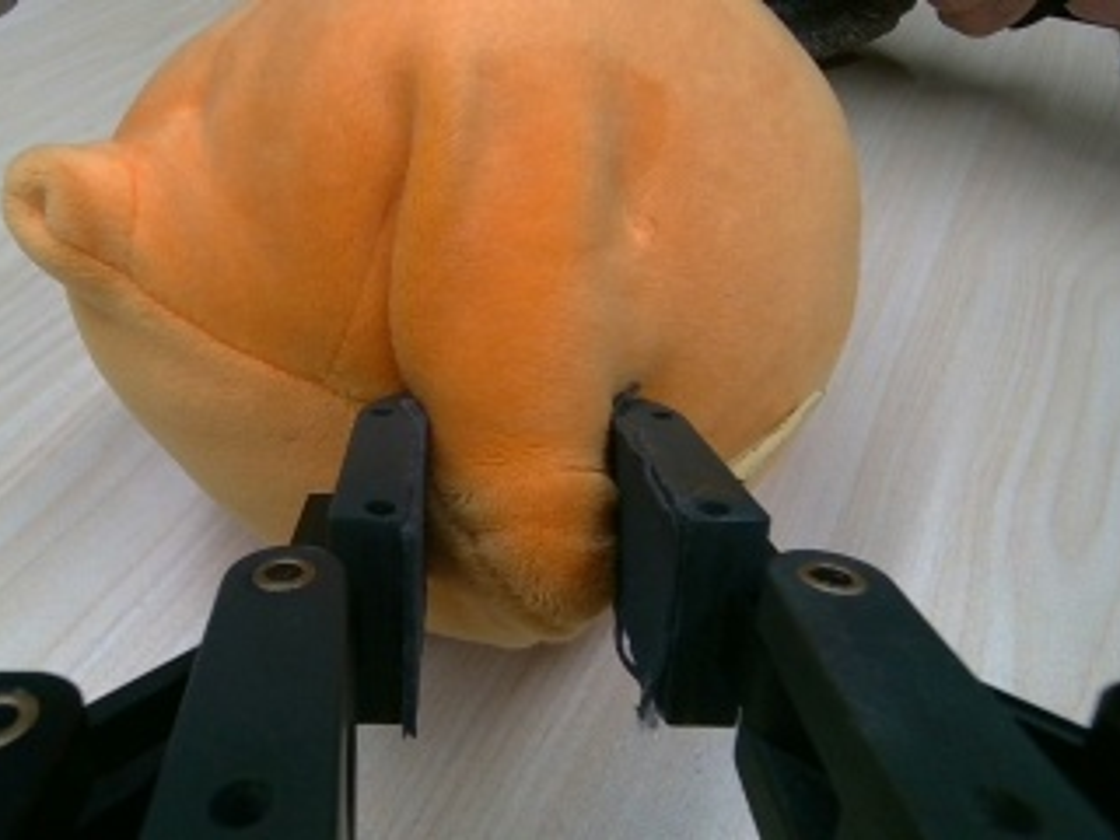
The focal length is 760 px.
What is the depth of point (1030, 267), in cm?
22.4
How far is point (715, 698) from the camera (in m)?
0.079
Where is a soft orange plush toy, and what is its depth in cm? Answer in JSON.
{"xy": [495, 204], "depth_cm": 8.9}
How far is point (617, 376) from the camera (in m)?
0.097
